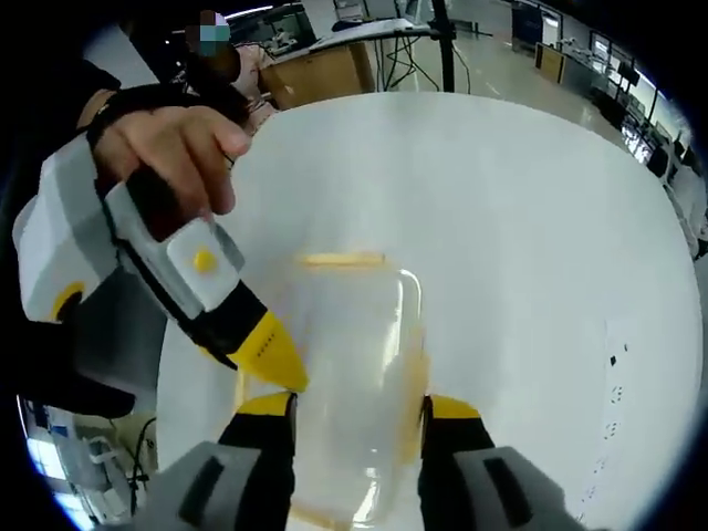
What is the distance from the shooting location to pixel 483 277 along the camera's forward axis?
195mm

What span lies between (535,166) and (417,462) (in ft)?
1.280

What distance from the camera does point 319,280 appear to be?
23.1 centimetres

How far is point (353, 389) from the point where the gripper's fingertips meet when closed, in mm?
70

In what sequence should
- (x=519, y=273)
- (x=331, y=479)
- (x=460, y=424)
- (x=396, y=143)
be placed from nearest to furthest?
(x=460, y=424) < (x=331, y=479) < (x=519, y=273) < (x=396, y=143)

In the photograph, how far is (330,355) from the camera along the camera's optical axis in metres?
0.201

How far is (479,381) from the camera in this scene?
0.539 ft

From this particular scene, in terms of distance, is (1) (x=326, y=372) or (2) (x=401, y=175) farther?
(2) (x=401, y=175)

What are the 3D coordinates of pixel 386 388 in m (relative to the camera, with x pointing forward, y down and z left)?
(0.180, 0.089, -0.026)

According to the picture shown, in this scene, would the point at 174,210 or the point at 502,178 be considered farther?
the point at 502,178

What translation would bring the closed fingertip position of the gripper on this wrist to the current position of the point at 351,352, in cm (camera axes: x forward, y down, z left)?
(7.0, 0.6, 1.5)

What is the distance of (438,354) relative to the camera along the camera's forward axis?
0.181m

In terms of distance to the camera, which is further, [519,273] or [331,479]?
[519,273]

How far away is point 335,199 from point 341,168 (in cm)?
5.9

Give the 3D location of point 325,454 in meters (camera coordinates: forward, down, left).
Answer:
(0.167, 0.154, 0.027)

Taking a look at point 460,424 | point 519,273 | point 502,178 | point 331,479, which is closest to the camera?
point 460,424

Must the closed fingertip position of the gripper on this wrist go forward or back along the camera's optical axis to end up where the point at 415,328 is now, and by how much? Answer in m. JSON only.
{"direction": "forward", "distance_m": 0.066}

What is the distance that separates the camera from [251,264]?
25.9 centimetres

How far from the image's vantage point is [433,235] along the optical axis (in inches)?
8.76

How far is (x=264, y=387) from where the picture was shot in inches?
7.93

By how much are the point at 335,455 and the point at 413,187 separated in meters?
0.290

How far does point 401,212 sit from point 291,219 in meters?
0.132

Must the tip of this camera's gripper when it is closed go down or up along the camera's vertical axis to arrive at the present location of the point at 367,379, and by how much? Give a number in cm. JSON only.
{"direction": "down", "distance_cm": 2.7}

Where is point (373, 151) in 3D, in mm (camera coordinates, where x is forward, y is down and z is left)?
(290, -186, -25)

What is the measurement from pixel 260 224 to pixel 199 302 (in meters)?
0.234

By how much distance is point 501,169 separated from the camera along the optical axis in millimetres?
236

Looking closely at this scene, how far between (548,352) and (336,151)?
36.7 centimetres
